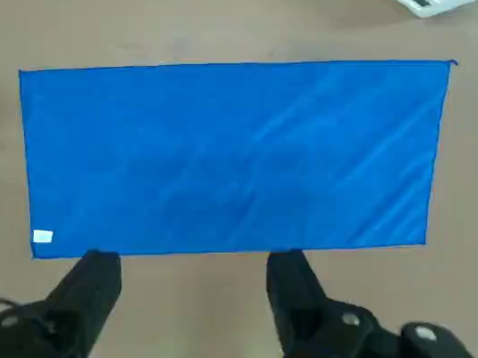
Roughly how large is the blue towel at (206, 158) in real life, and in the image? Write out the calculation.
True span ≈ 73.5 cm
Edge pixels: (27, 164), (435, 151)
Apparent span = √((435 - 27)² + (164 - 151)²) = 408 px
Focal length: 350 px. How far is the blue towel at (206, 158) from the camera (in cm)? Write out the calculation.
Depth = focal length · true span / apparent span = 350 · 73.5 / 408 = 63.1 cm
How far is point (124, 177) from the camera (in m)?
0.618
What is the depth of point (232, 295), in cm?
66.0
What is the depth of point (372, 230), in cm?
64.1
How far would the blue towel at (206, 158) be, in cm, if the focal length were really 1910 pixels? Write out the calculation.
Depth = focal length · true span / apparent span = 1910 · 73.5 / 408 = 344.1 cm
